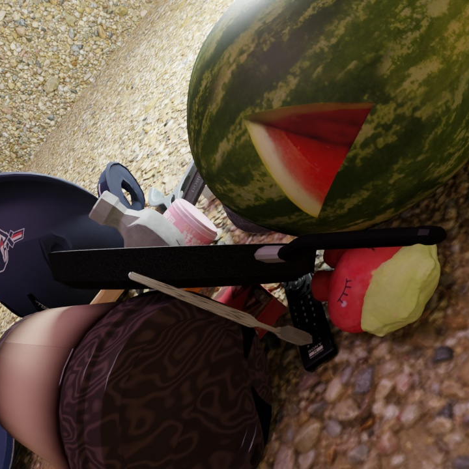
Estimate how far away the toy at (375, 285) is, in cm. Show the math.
Edges: (311, 285), (437, 285)
Actual size ≈ 9.7 cm
Size in the image = 437 − 311 = 126 px
Focal length ≈ 600 px
Depth = focal length × actual size ÷ size in the image = 600 × 9.7 ÷ 126 = 46.2 cm
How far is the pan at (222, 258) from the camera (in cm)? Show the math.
Edges: (49, 268), (443, 241)
Actual size ≈ 30.4 cm
Size in the image = √((443 − 49)² + (268 − 241)²) = 395 px
Depth = focal length × actual size ÷ size in the image = 600 × 30.4 ÷ 395 = 46.2 cm
